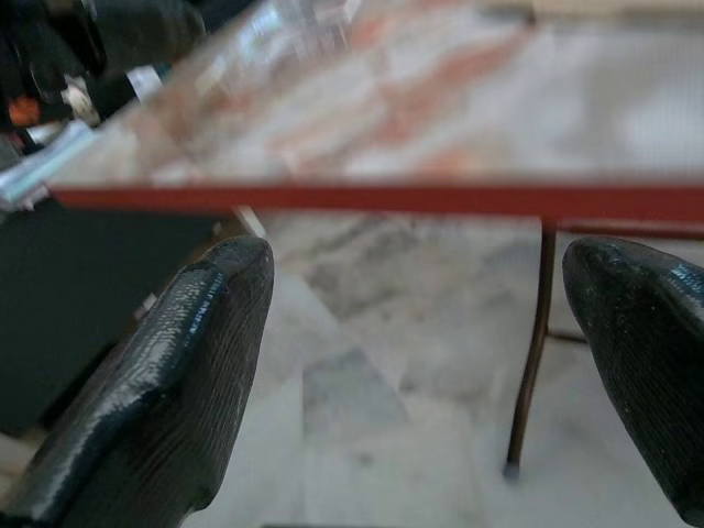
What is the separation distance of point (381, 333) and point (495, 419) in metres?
0.306

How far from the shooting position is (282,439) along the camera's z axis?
0.925 m

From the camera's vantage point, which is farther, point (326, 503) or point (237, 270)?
point (326, 503)

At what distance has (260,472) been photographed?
89.4 centimetres

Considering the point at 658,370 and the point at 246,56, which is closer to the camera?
the point at 658,370

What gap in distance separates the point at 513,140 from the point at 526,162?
0.013 metres

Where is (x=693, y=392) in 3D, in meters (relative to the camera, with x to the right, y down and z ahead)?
(0.049, 0.019, 0.063)

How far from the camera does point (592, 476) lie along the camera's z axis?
724 millimetres

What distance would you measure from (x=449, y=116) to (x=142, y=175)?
0.173 meters

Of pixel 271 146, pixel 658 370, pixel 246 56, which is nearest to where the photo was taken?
pixel 658 370

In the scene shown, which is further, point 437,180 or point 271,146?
point 271,146

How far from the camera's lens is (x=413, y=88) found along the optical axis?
0.636 ft

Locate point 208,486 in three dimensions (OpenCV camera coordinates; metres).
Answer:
(-0.021, 0.034, 0.067)

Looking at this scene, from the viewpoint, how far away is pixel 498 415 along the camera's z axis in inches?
31.60

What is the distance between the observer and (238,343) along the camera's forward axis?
75 mm

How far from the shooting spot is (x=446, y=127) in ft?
0.535

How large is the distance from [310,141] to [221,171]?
0.047 meters

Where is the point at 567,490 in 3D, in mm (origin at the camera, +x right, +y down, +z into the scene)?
(358, 381, 723)

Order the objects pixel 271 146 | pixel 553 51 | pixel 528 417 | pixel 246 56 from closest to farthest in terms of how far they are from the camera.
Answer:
pixel 553 51, pixel 271 146, pixel 246 56, pixel 528 417

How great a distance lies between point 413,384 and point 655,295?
2.841ft

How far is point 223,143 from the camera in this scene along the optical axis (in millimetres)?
234

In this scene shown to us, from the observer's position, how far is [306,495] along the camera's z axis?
0.830 meters

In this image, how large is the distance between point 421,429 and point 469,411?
0.094 m
